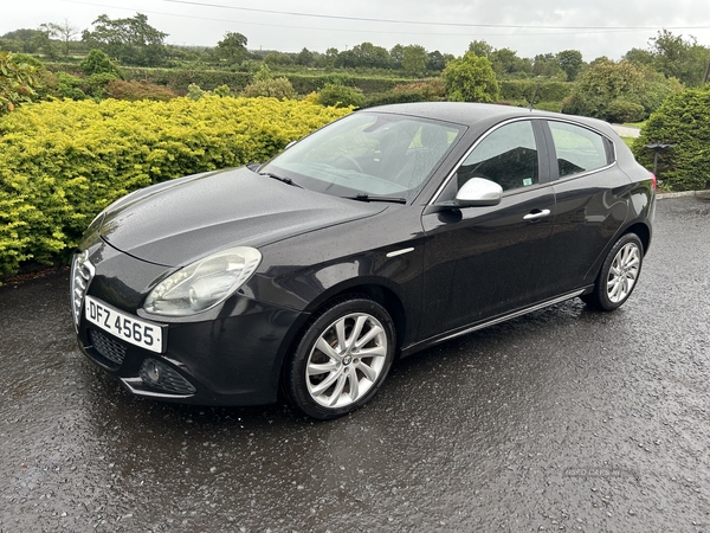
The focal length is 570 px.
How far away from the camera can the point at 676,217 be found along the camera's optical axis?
867cm

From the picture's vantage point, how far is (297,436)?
2895 mm

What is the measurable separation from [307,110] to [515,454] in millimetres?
5913

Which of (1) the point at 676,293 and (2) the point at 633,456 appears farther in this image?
(1) the point at 676,293

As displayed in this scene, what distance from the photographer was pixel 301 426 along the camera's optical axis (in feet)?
9.75

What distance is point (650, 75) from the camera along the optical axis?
40156 millimetres

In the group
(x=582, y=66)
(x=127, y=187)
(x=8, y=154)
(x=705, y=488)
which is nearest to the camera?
(x=705, y=488)

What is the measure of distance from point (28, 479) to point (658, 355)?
397 cm

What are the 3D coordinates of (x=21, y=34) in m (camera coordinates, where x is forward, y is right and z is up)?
(79.81, -46.78, 32.49)

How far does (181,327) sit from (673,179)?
11.0m

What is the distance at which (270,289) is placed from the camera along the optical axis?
2646 millimetres

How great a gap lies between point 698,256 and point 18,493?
22.7 ft

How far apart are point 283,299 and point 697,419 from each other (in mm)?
2555

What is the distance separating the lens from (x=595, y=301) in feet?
15.2

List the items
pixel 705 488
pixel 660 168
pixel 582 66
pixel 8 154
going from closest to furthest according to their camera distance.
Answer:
1. pixel 705 488
2. pixel 8 154
3. pixel 660 168
4. pixel 582 66

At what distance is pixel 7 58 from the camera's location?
536 cm

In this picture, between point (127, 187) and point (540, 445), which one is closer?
point (540, 445)

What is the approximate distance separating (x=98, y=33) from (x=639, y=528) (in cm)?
8208

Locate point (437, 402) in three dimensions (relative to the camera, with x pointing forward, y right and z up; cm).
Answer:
(331, 48, -79)

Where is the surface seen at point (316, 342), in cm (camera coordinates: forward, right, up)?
(284, -19, -38)

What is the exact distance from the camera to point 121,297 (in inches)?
105

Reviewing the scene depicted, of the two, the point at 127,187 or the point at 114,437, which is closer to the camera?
the point at 114,437

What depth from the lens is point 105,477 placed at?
8.32ft
